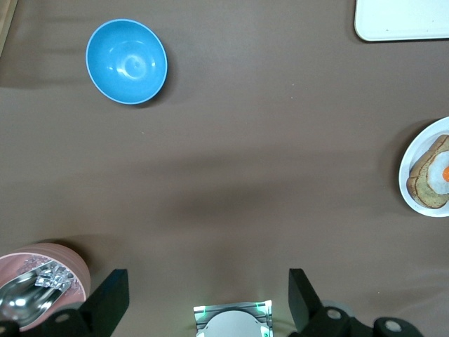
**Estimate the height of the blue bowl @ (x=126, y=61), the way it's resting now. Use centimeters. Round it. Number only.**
4

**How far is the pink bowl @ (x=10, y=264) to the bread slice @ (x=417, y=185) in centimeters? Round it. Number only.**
87

